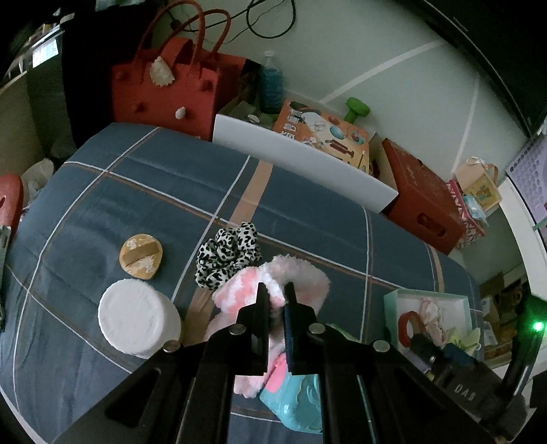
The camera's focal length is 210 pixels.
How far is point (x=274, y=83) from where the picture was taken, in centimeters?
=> 47.9 centimeters.
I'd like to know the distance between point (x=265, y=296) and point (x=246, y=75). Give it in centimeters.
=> 51.6 centimeters.
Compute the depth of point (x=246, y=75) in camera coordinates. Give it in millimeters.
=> 400 millimeters.
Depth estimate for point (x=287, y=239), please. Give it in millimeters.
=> 287 millimeters.
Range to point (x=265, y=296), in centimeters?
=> 10.6 centimeters.
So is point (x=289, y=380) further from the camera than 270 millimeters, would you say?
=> No.
